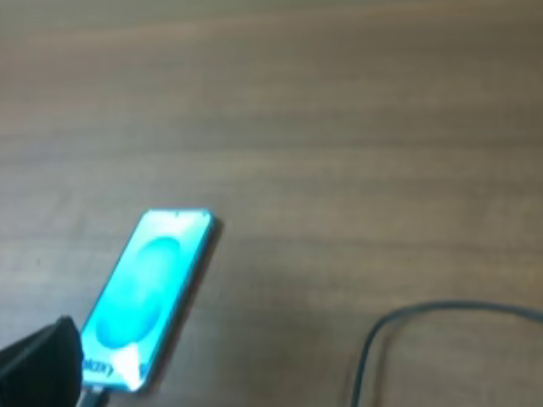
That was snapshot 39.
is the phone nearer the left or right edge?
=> left
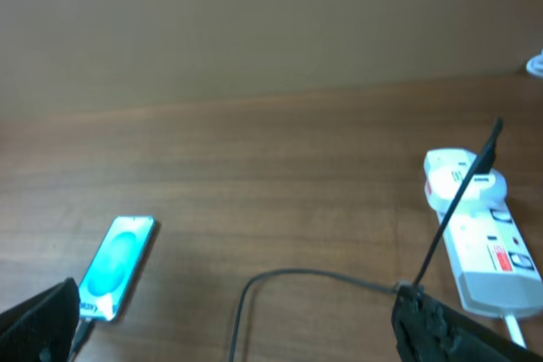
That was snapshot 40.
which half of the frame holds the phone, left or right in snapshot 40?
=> left
